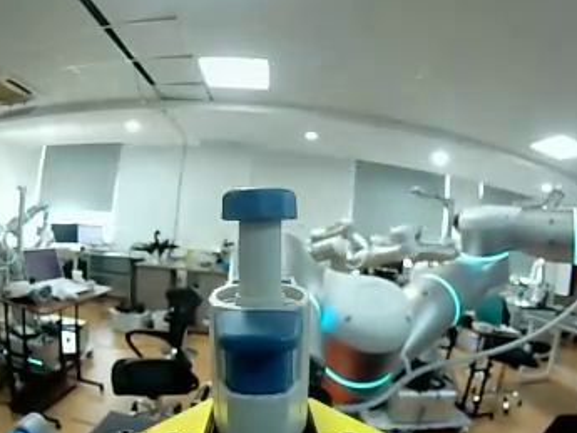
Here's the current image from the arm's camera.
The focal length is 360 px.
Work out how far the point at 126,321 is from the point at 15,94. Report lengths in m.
2.9 m.

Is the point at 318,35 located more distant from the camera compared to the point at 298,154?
No.

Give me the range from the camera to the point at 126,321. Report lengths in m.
3.3 m.

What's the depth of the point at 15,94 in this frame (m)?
2.9 m.

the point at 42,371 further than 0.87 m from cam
Yes.

